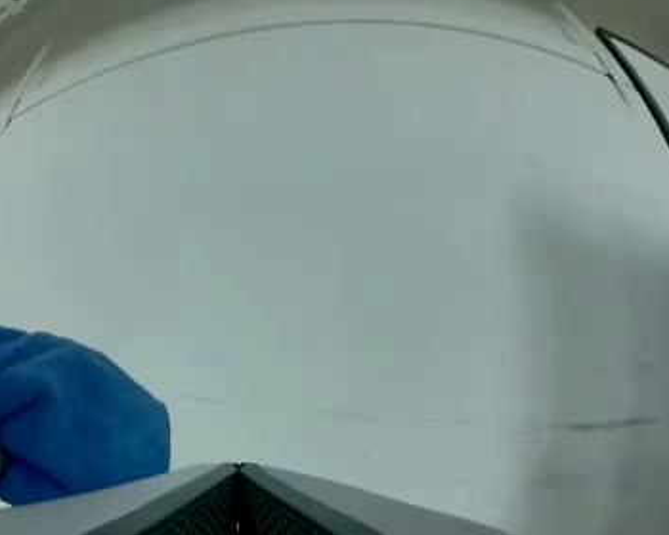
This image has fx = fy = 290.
Prompt: Where in the image do you see the cloth, and how far from the camera (in inches)? Don't guess: give "not visible" if it isn't shown.
Response: (43, 413), 3 in

Prompt: Compute the depth of the spot at (392, 427) in camera coordinates. No need to be exact.
Response: 17 in

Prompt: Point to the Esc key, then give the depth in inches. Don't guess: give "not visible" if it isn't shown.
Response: not visible

